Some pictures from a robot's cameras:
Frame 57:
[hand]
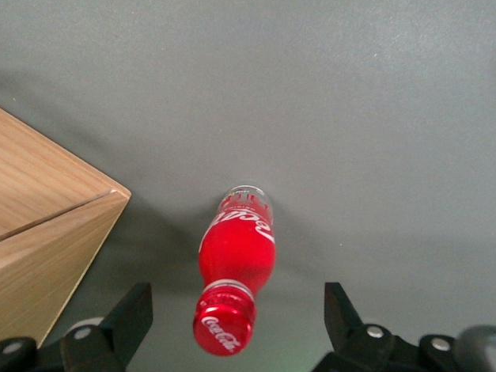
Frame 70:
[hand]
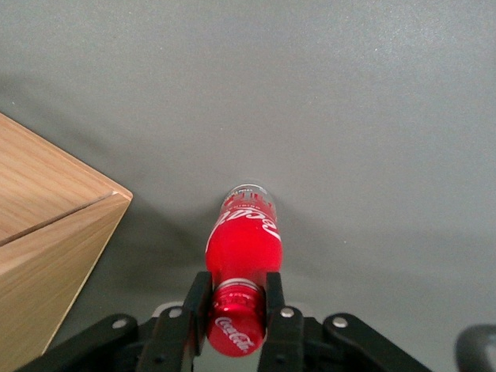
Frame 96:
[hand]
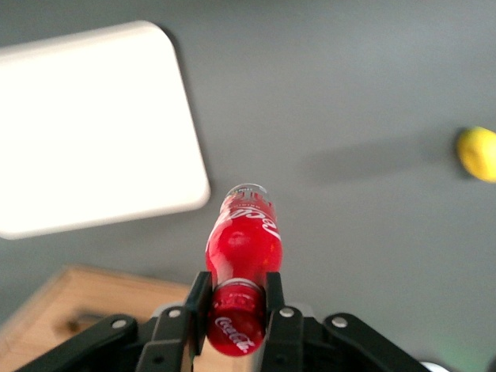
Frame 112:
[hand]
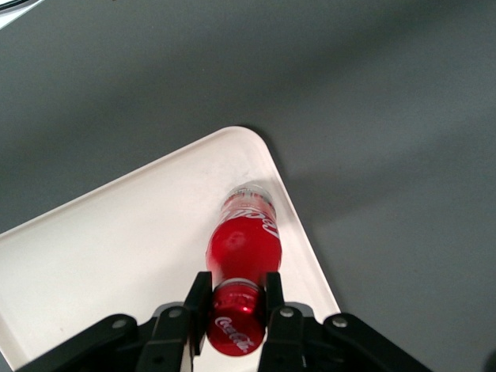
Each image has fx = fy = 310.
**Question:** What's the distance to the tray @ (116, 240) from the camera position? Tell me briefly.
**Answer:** Measured from the camera, the tray @ (116, 240) is 32.6cm away.

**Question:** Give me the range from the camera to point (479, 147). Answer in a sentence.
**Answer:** Relative to the camera, point (479, 147) sits at a depth of 29.5cm.

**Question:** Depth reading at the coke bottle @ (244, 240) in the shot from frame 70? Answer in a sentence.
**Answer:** The coke bottle @ (244, 240) in the shot from frame 70 appears at a camera distance of 19.0cm.

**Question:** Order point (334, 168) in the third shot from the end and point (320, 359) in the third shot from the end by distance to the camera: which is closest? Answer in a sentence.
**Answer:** Measured from the camera, the closer of point (334, 168) in the third shot from the end and point (320, 359) in the third shot from the end is point (320, 359) in the third shot from the end.

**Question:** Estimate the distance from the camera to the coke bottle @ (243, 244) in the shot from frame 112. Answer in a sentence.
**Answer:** The coke bottle @ (243, 244) in the shot from frame 112 has a depth from the camera of 18.8cm.

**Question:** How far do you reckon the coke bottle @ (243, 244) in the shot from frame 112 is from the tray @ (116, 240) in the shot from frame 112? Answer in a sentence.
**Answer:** Measured point to point, the coke bottle @ (243, 244) in the shot from frame 112 and the tray @ (116, 240) in the shot from frame 112 are 19.6cm apart.

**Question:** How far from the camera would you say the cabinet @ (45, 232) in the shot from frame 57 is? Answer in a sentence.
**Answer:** The photo places the cabinet @ (45, 232) in the shot from frame 57 at a depth of 18.7cm.

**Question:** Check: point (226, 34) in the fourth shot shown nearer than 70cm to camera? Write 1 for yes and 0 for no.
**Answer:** 1

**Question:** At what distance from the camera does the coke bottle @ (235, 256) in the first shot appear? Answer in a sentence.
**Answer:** Relative to the camera, the coke bottle @ (235, 256) in the first shot sits at a depth of 18.5cm.

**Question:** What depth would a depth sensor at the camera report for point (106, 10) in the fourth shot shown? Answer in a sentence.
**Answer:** The depth of point (106, 10) in the fourth shot shown is 28.9cm.

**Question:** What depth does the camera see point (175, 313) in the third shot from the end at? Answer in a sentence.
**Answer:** From where the picture was taken, point (175, 313) in the third shot from the end is about 11.3cm away.

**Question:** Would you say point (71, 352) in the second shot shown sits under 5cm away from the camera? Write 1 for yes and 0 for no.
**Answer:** 0

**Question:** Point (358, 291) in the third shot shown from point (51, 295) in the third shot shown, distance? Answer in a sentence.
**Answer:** A straight line from point (358, 291) in the third shot shown to point (51, 295) in the third shot shown would be 53.3cm long.

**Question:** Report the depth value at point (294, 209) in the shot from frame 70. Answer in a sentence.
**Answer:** Looking through the camera, point (294, 209) in the shot from frame 70 is about 30.9cm away.

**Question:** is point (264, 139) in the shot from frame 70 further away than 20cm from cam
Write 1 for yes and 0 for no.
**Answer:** 1

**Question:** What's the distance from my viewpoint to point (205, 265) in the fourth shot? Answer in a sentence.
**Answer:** As far as I can tell, point (205, 265) in the fourth shot is 32.6cm from the camera.

